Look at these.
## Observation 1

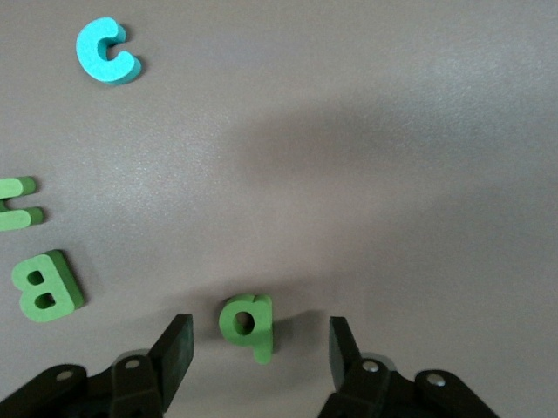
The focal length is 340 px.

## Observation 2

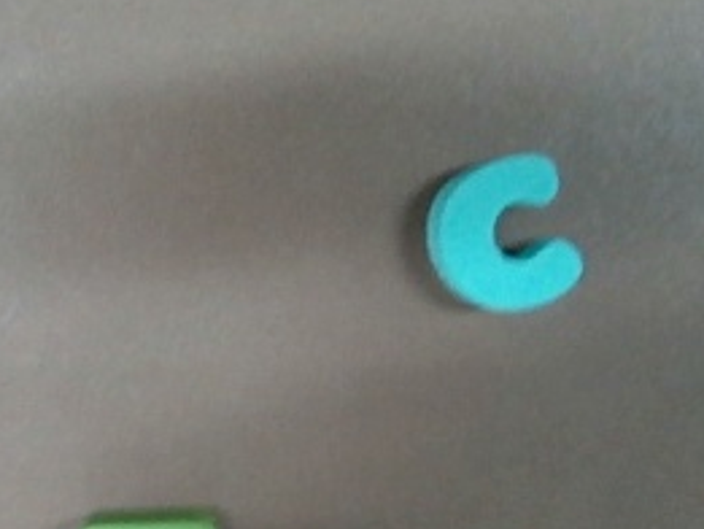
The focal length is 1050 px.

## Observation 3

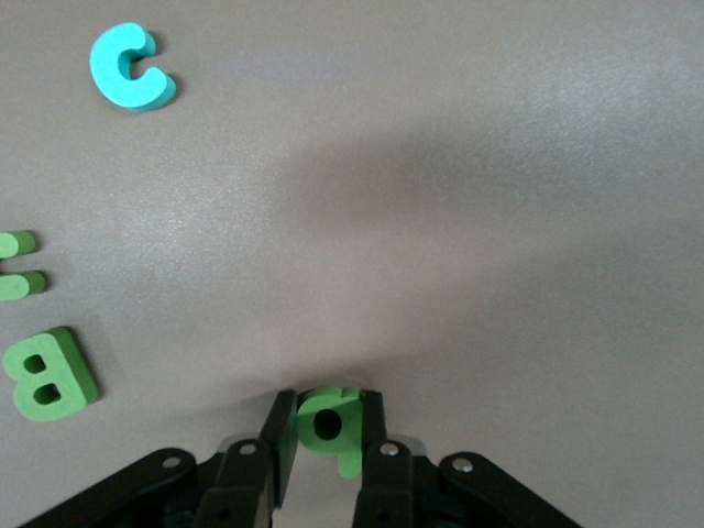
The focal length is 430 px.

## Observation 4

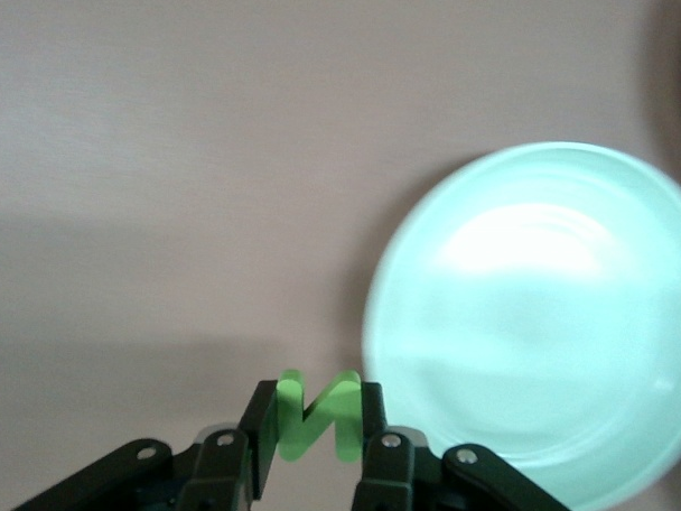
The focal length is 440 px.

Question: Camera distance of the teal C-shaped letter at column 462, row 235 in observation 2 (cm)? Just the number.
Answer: 17.5

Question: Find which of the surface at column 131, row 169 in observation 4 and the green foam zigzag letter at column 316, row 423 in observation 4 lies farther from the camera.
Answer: surface at column 131, row 169 in observation 4

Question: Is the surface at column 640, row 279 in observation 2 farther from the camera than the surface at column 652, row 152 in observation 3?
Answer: Yes

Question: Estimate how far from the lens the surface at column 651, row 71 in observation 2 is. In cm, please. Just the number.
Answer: 18.6

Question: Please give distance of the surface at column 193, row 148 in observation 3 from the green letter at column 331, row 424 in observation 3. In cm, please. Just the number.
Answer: 11.0

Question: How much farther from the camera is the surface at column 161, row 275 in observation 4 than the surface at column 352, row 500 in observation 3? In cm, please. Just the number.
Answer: 5.1

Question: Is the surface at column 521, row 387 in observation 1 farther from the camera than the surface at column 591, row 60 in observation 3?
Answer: Yes

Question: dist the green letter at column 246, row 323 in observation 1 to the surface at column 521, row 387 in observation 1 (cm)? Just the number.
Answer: 14.4

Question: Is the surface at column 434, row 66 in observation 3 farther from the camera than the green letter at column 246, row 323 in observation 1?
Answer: No

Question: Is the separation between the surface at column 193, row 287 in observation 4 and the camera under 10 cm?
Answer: No

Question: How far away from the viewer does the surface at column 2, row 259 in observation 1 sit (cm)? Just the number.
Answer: 16.2

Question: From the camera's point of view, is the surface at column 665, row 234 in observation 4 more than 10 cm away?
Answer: Yes

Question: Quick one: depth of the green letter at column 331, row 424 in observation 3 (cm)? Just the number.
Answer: 15.8

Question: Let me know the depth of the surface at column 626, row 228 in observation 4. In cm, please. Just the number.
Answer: 23.3

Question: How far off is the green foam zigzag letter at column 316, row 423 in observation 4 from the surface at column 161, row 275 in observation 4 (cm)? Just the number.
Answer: 11.9

